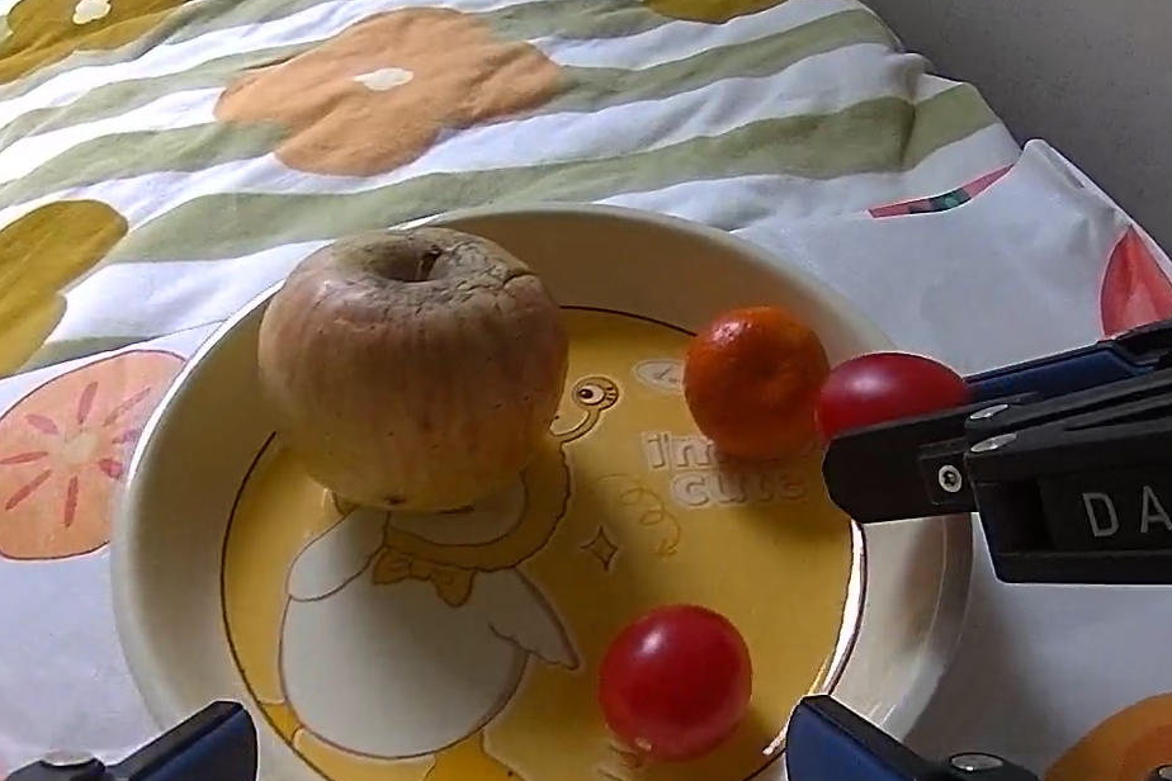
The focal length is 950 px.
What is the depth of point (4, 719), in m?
0.217
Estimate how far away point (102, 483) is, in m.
0.262
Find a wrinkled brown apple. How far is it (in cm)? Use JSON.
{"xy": [416, 367], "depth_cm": 19.5}
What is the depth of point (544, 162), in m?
0.660
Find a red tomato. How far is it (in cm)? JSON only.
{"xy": [675, 682], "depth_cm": 18.4}
